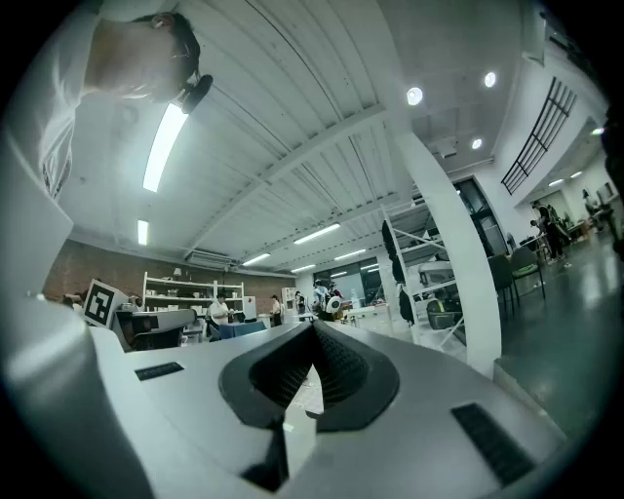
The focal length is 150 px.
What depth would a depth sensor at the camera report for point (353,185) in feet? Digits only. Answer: 8.5
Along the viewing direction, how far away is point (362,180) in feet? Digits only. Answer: 8.1
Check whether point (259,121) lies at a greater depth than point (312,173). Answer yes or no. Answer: no
